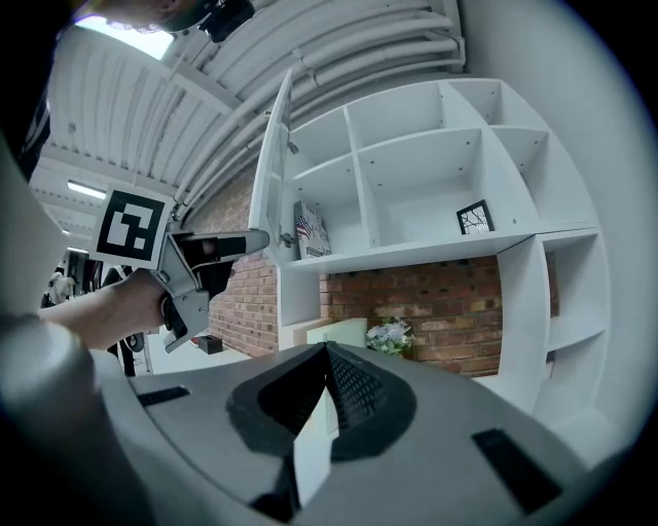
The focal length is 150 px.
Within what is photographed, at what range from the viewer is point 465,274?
0.462 m

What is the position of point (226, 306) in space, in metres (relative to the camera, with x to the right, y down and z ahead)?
(-0.838, 0.345, 1.123)

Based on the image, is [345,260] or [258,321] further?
[258,321]

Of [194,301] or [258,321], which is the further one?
[258,321]

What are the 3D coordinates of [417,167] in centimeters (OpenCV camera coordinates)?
(30.7, -33.3, 43.8)

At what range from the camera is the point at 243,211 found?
3.931ft

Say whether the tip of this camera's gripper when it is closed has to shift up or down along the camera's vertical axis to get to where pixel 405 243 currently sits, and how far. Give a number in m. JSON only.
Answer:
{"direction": "up", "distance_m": 0.098}

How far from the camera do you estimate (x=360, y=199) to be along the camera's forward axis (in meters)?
0.374

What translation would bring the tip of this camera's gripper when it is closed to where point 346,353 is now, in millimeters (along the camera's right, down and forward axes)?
(19, 4, -16)

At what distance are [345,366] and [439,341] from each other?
602 mm

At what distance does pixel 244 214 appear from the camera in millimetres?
1183

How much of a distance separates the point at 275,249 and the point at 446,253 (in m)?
0.488

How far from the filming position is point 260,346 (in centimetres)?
87.6

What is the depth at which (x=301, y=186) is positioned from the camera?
0.542 meters

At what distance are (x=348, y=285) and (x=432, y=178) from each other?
555 millimetres

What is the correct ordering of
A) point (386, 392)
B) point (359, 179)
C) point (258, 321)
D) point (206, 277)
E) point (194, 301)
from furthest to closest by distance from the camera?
point (258, 321) > point (359, 179) > point (206, 277) > point (194, 301) > point (386, 392)

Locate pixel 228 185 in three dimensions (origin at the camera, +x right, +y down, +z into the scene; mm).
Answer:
(-1147, -916, 1491)

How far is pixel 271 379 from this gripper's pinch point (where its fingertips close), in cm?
5.1

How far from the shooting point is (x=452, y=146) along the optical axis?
323 millimetres

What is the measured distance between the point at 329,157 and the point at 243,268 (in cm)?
94.0

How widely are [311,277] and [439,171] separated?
636mm

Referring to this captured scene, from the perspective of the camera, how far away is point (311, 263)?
1.386ft

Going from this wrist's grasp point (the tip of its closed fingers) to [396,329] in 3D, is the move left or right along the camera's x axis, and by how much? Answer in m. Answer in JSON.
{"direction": "right", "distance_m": 0.216}

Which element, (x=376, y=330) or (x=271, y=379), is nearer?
(x=271, y=379)

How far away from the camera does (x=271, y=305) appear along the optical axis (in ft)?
2.876

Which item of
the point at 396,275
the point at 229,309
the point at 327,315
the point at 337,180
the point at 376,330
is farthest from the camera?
the point at 229,309

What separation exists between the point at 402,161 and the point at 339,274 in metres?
0.508
